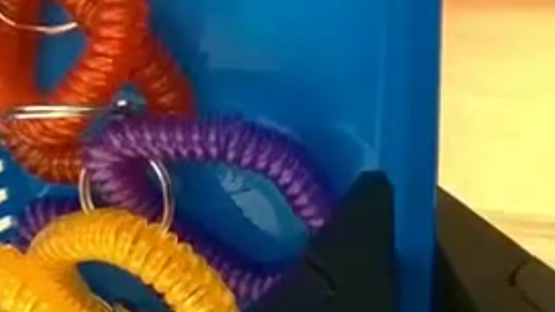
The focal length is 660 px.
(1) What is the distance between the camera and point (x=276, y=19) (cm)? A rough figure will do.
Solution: approx. 18 centimeters
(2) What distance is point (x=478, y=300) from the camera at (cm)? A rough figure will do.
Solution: approx. 7 centimeters
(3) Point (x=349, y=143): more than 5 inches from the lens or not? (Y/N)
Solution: Y
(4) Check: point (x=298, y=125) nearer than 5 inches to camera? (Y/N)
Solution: N
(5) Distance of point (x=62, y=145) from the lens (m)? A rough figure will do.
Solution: approx. 0.18 meters
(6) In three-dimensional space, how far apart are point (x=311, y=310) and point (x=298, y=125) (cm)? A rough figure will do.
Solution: approx. 12 centimeters
